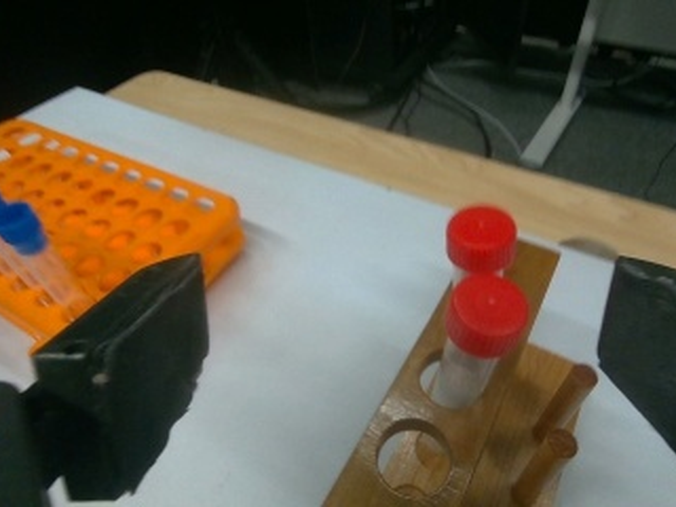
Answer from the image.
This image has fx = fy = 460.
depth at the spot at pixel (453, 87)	1718 mm
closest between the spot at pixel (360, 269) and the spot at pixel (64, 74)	the spot at pixel (360, 269)
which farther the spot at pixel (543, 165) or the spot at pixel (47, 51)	the spot at pixel (543, 165)
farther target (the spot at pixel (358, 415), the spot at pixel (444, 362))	the spot at pixel (358, 415)
